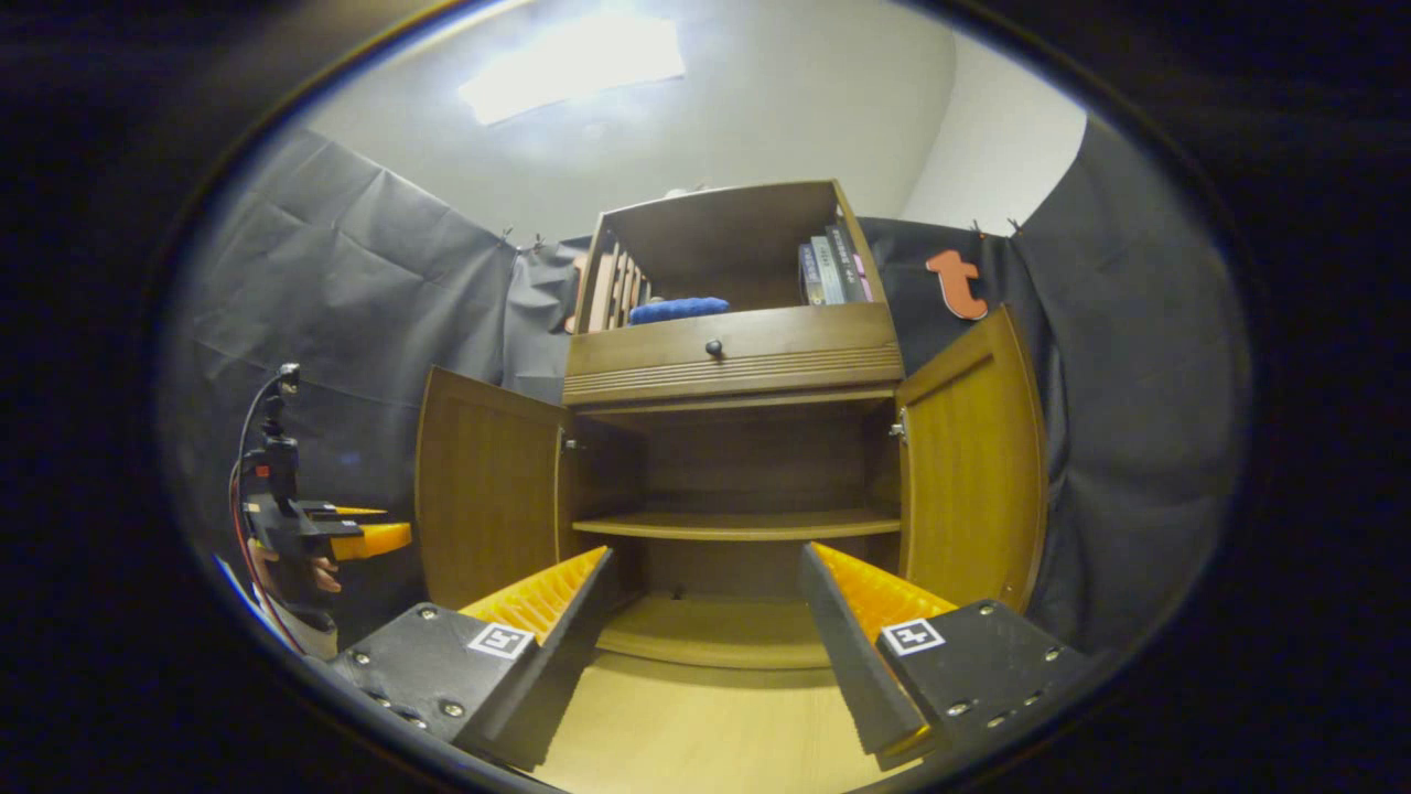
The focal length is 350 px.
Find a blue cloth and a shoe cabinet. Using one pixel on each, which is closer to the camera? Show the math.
Blue cloth: at (678, 309), depth ≈ 61.2 cm
Shoe cabinet: at (730, 363), depth ≈ 53.6 cm
Depths: 53.6 < 61.2
Answer: shoe cabinet
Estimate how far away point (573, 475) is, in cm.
59.0
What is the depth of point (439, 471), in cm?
32.7
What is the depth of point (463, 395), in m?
0.378
